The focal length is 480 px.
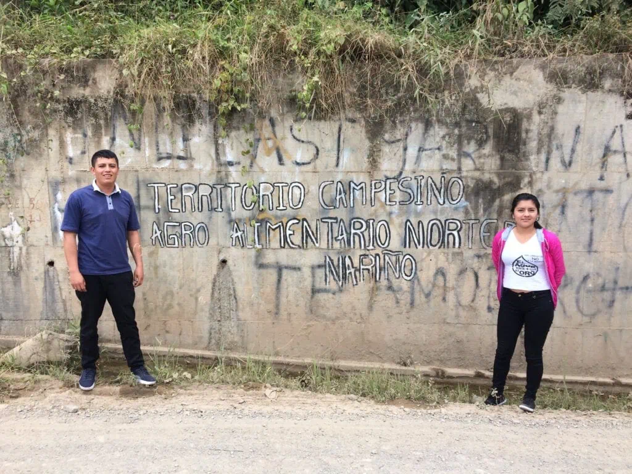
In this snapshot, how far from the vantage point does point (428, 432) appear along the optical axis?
3.38m

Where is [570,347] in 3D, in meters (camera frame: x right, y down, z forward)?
(2.30, 1.00, 4.34)

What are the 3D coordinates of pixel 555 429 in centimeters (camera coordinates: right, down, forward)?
(171, 138, 343)

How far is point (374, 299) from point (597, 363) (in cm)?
208

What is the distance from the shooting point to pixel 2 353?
448 centimetres

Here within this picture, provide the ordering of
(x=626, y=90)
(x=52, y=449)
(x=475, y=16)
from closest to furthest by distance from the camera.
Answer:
(x=52, y=449), (x=626, y=90), (x=475, y=16)

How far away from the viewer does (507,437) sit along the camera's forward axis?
3.30 meters

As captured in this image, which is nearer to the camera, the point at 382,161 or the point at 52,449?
the point at 52,449

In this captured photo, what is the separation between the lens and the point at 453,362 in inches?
175

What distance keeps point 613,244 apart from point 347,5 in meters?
3.39

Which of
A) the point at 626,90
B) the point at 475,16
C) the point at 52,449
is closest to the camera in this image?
the point at 52,449

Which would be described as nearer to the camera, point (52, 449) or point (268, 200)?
point (52, 449)

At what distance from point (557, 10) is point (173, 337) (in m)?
4.78

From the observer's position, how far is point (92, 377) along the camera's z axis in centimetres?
386

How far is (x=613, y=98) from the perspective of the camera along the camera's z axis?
405cm

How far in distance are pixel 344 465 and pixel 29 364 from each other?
9.54ft

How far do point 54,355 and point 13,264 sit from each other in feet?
3.42

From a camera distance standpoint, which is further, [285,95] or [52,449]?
[285,95]

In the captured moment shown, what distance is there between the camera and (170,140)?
14.2 feet

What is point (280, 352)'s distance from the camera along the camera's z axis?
455 centimetres

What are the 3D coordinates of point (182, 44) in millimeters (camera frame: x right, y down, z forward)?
(-1197, -1728, 4309)

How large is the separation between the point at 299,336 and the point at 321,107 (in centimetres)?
211

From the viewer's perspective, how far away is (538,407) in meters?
3.92
